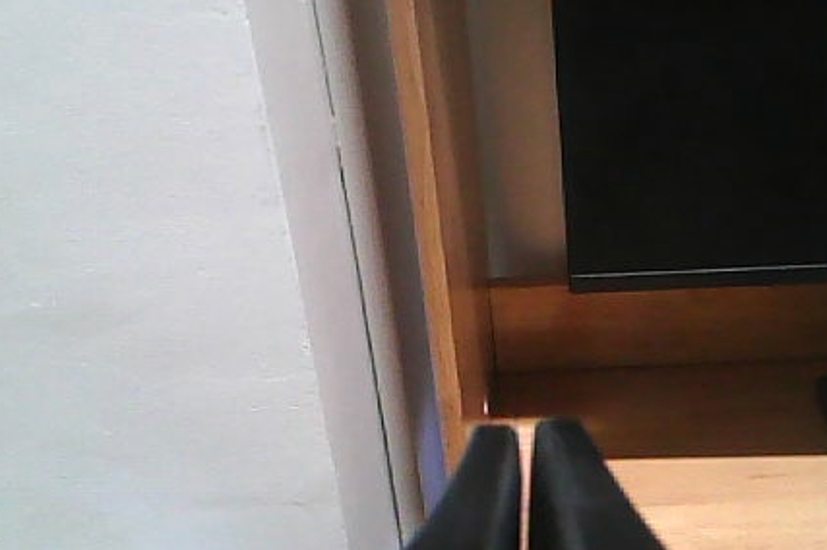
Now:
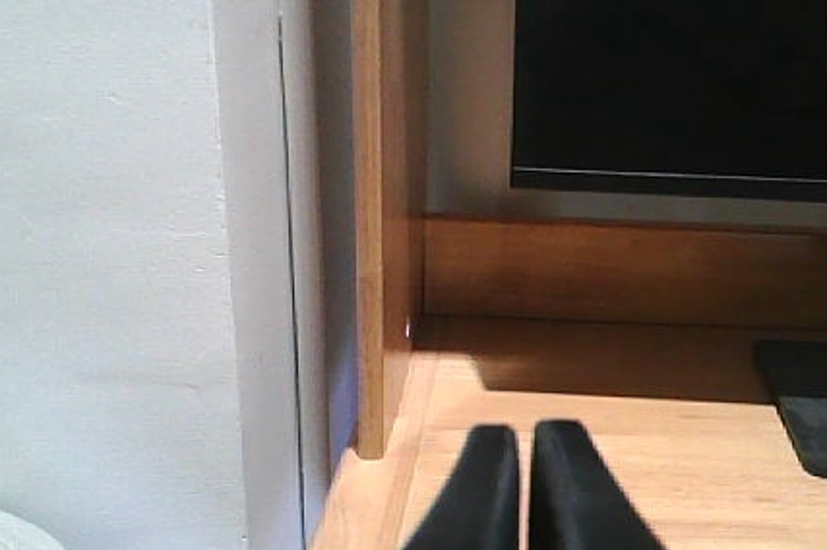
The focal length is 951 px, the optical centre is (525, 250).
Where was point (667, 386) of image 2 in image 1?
[735, 440]
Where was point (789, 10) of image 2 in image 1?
[825, 111]
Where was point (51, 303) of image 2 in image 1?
[165, 445]
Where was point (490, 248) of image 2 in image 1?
[554, 308]
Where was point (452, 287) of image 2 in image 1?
[521, 346]
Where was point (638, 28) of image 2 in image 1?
[679, 140]
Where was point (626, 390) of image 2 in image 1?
[696, 447]
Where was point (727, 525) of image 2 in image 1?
out of view
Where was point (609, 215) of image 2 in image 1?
hidden
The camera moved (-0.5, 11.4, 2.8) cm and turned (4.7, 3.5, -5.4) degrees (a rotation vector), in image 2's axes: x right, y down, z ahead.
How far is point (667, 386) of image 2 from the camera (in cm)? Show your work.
Match in image 1: (735, 440)
Lens distortion: small
Corrected for the turn = (735, 440) rotated by (-4.7, -3.5, 5.4) degrees = (656, 537)
Parallax in y = 537 - 386 = 151 px
Pixels from centre = 537 - 250 = 287 px
Depth = (focal length * move down - pixels from centre * move ahead) / parallax = (951 * 11.4 - 287 * 2.8) / 151 = (10841.4 - 803.6) / 151 = 10037.8 / 151 = 66.5 cm
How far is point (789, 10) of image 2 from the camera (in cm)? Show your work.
Match in image 1: (825, 111)
Lens distortion: small
Corrected for the turn = (825, 111) rotated by (-4.7, -3.5, 5.4) degrees = (768, 217)
Parallax in y = 217 - 10 = 207 px
Pixels from centre = 217 - 250 = -33 px
Depth = (focal length * move down - pixels from centre * move ahead) / parallax = (951 * 11.4 - (-33) * 2.8) / 207 = (10841.4 - (-92.4)) / 207 = 10933.8 / 207 = 52.8 cm
